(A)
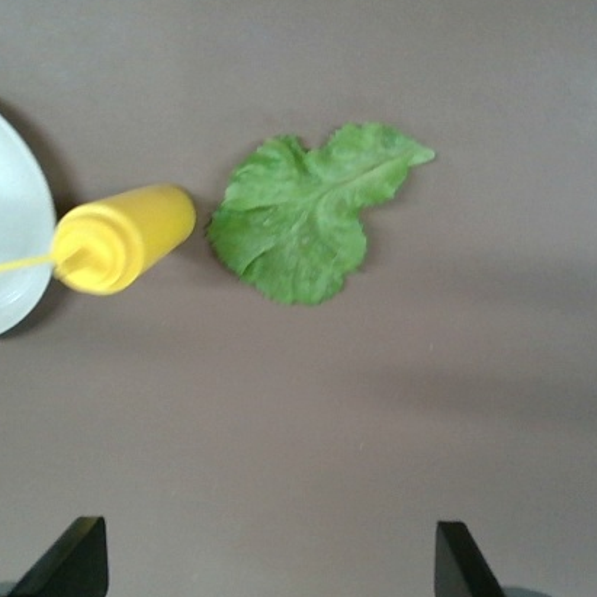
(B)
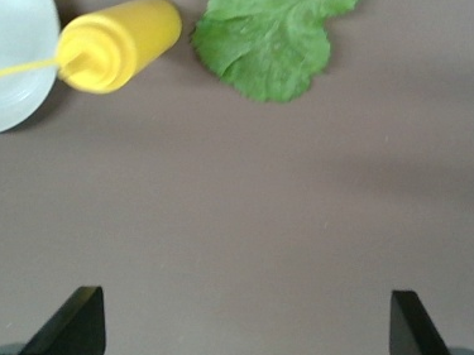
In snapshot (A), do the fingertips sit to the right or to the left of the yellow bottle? Right.
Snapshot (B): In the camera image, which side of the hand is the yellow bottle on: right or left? Left.
